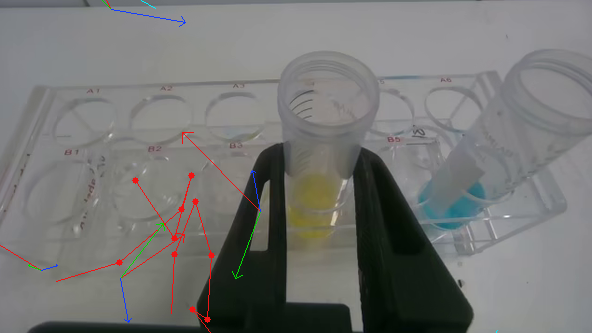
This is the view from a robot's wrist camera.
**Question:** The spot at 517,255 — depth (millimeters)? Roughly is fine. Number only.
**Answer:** 188

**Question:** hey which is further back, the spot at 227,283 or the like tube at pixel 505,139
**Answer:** like tube at pixel 505,139

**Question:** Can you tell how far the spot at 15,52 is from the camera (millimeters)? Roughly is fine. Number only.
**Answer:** 262

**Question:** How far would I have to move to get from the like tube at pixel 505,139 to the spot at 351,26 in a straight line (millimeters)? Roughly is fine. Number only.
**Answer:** 229

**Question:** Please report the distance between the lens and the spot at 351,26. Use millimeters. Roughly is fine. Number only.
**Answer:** 294

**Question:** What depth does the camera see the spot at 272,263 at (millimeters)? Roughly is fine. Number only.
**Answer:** 80

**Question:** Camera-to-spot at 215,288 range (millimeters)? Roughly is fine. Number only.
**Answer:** 72

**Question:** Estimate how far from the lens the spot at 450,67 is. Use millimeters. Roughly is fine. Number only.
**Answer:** 270

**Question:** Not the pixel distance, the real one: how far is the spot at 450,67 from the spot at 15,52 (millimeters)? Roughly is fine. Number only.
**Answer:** 384

